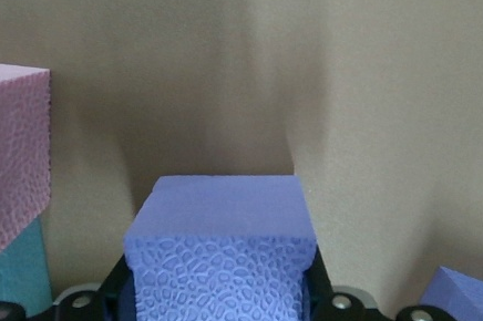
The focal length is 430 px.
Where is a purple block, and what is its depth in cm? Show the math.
Location: (221, 247)
Edge pixels: (134, 276), (302, 276)
Apparent size = 302 - 134 = 168 px
Actual size ~ 5.2 cm
Distance from the camera = focal length * actual size / apparent size = 430 * 5.2 / 168 = 13.3 cm
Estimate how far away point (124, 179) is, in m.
0.187
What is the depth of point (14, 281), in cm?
16.5
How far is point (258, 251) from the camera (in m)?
0.133
